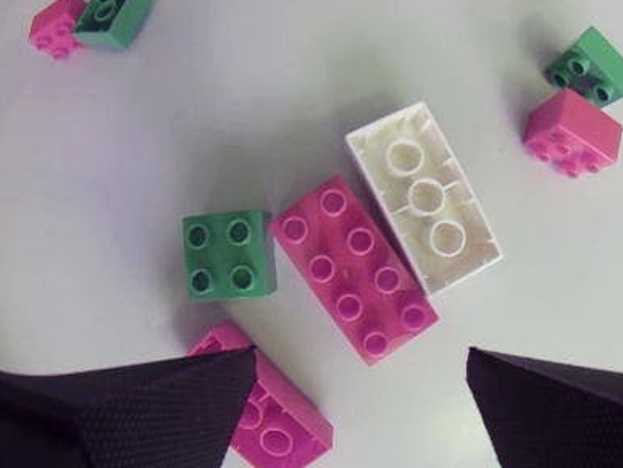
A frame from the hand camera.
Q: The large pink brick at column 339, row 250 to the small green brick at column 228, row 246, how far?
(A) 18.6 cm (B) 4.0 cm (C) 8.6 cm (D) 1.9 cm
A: B
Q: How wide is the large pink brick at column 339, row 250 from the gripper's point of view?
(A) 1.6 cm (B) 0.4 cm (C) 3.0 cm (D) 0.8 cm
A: C
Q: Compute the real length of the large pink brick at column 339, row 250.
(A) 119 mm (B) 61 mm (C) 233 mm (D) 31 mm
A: B
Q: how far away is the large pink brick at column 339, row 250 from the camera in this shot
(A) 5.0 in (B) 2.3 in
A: A
